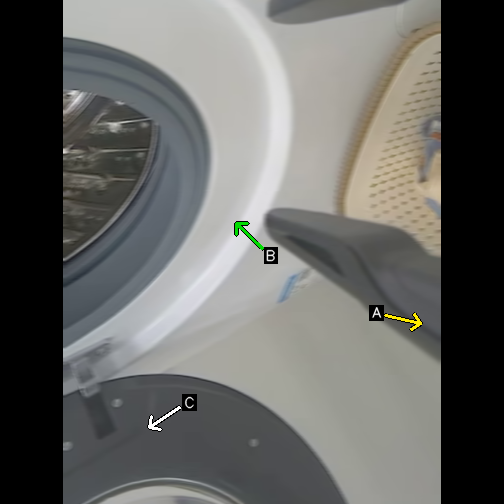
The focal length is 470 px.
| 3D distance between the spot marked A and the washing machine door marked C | 49.1 cm |
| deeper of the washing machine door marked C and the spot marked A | The washing machine door marked C |
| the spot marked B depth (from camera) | 51.7 cm |
